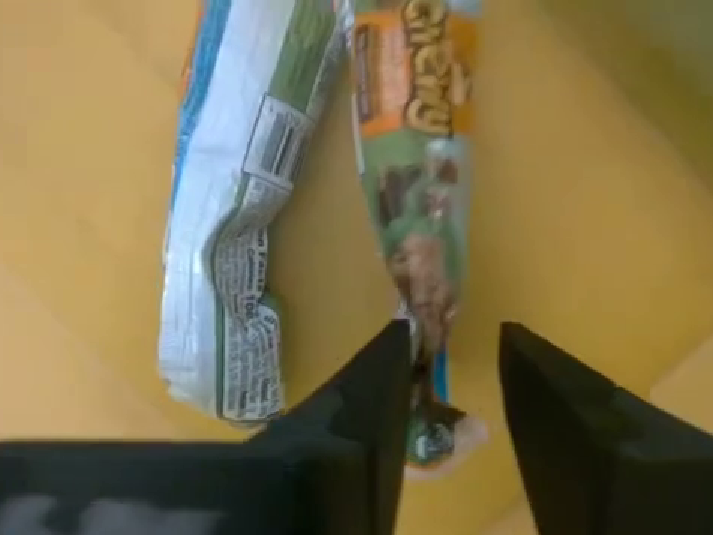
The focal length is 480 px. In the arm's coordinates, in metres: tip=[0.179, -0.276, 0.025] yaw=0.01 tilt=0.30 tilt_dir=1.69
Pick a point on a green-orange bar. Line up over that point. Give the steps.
Green-orange bar: at (418, 195)
Where the gripper would land: (455, 347)
Offset right in the picture ≈ -0.008 m
Offset up in the picture ≈ 0.033 m
Picture right, in the arm's axes = (cos(yaw), sin(yaw)) = (cos(0.01), sin(0.01)) = (1.000, 0.010)
Picture up, in the arm's axes = (-sin(yaw), cos(yaw)) = (-0.010, 1.000)
Move = offset right × picture right + offset up × picture up = -0.008 × (1.000, 0.010) + 0.033 × (-0.010, 1.000) = (-0.008, 0.033) m
Target = tip + move = (0.179, -0.276) + (-0.008, 0.033) = (0.171, -0.243) m
Distance to move = √((-0.008)² + 0.033²) = 0.034 m
Lined up before moving (within 0.02 m)? 0.034 ≥ 0.02, so no
